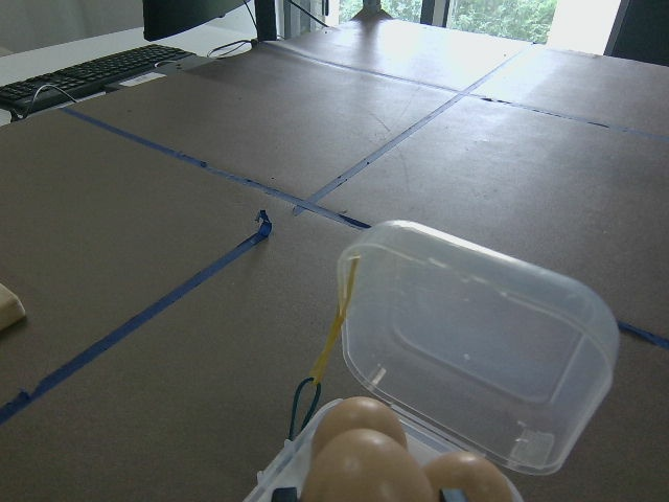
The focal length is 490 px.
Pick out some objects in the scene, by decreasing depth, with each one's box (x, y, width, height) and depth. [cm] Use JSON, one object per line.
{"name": "black keyboard", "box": [0, 45, 192, 70], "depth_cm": 97.0}
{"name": "beige block", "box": [0, 283, 25, 47], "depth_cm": 31.9}

